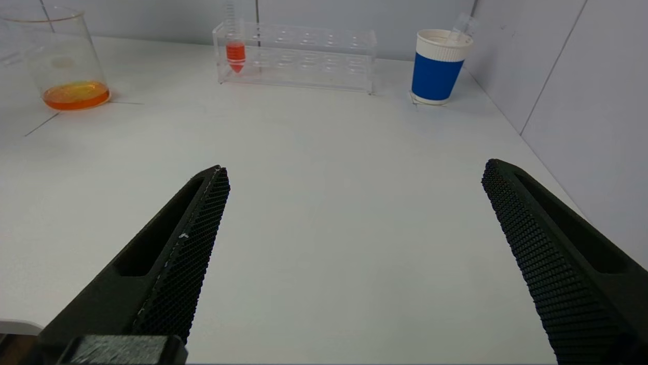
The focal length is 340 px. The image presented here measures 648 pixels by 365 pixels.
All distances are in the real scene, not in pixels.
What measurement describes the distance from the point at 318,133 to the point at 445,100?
0.224 meters

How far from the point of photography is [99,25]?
0.655 m

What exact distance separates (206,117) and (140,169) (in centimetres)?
12.1

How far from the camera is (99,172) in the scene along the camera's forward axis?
33.6cm

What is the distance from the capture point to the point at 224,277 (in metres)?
0.249

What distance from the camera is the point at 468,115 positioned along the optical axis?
1.606 ft

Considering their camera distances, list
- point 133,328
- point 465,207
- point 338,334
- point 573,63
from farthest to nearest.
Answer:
point 573,63, point 465,207, point 338,334, point 133,328

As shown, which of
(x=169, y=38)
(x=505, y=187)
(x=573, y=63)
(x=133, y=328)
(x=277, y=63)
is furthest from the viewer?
(x=169, y=38)

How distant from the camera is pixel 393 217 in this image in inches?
12.23

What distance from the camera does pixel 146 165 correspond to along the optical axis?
348 mm

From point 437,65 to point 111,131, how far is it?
42.3 cm

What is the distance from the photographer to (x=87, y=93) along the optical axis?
42.9 cm

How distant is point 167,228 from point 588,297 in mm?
104

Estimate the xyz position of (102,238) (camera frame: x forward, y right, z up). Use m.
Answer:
(0.271, -0.178, -0.045)

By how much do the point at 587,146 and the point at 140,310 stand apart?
0.407 metres

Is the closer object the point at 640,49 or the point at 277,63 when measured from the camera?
the point at 640,49

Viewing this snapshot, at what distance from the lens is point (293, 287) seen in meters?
0.245

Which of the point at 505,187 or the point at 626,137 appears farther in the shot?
the point at 626,137

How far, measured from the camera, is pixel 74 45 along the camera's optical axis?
0.396 meters

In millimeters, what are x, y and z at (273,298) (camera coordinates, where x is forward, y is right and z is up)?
(238, -35, -82)

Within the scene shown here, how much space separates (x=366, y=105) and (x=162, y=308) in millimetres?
451

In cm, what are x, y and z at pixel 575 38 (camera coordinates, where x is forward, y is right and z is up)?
(36.2, 27.3, 15.7)

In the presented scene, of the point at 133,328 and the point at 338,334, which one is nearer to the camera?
the point at 133,328
